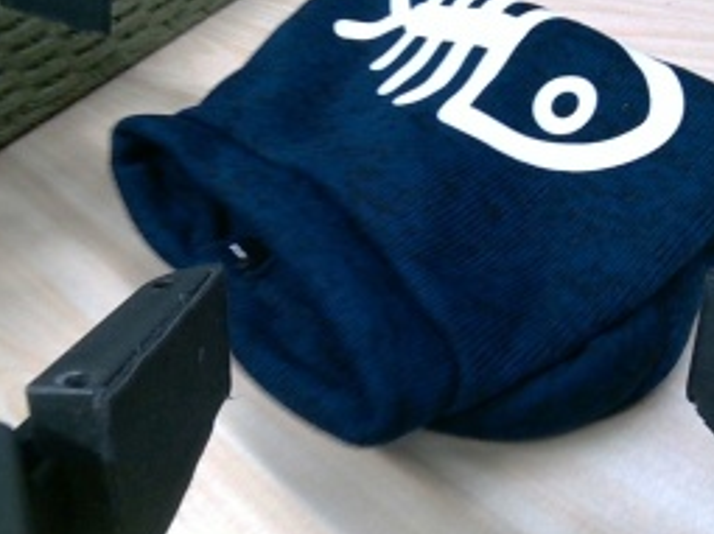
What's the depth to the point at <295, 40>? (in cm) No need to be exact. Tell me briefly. It's roughly 26 cm from the lens.
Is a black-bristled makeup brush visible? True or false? false
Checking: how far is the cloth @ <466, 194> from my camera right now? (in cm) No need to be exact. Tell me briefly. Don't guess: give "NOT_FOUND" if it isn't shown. 18 cm from the camera.
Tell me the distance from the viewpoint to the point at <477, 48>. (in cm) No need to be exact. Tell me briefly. Roughly 21 cm from the viewpoint.
